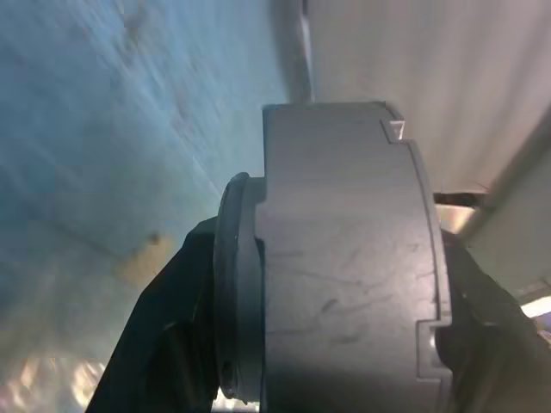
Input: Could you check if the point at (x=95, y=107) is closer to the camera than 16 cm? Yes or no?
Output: Yes.
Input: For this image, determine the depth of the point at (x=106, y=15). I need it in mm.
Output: The point at (x=106, y=15) is at a depth of 116 mm.
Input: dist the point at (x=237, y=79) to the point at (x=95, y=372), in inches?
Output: The point at (x=237, y=79) and the point at (x=95, y=372) sit about 8.6 in from each other.
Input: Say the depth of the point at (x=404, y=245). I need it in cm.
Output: The point at (x=404, y=245) is at a depth of 6.2 cm.
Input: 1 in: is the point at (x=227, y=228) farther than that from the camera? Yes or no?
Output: Yes.
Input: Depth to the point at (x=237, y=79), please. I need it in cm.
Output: The estimated depth of the point at (x=237, y=79) from the camera is 26.3 cm.
